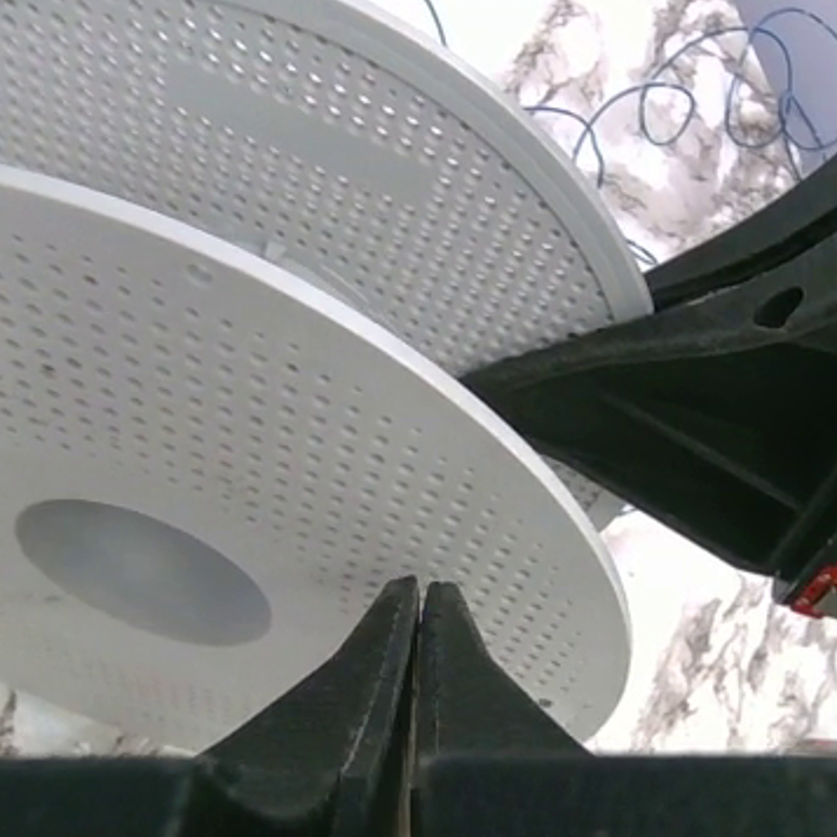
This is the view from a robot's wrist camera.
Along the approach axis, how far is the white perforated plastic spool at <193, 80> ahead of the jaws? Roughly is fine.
8 cm along the approach axis.
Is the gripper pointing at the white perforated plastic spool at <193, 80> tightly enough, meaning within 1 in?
No
